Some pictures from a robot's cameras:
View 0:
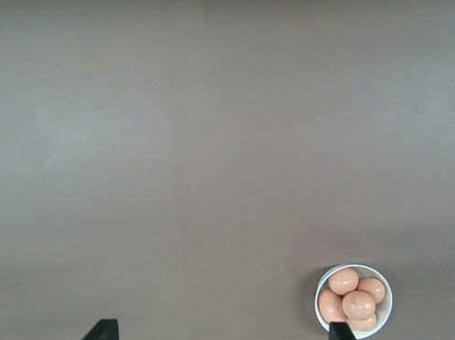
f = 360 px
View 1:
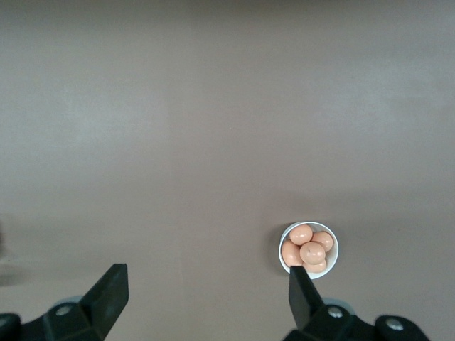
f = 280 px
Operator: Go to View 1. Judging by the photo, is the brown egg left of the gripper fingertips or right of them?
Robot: right
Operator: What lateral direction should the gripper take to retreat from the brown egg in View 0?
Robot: left
